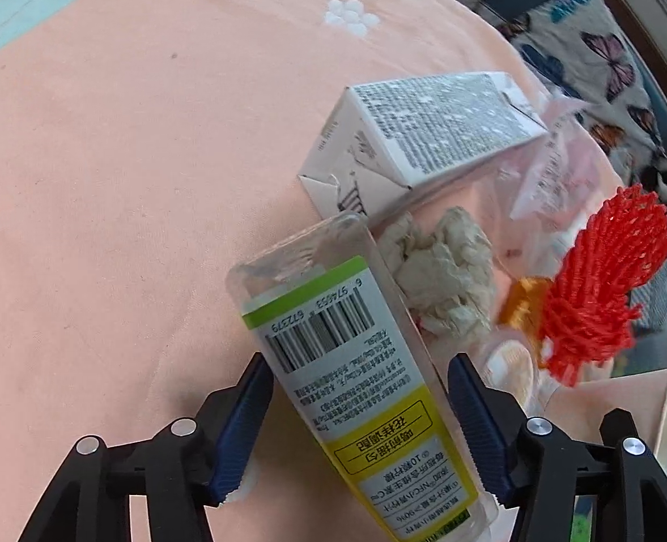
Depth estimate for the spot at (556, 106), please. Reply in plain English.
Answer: I'd estimate 15.7 centimeters.
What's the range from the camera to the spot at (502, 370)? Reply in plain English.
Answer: I'd estimate 13.5 centimeters.
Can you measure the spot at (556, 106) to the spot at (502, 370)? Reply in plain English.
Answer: Approximately 15.3 centimeters.
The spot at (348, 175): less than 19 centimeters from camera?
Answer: yes
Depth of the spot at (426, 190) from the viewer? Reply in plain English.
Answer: I'd estimate 11.8 centimeters.
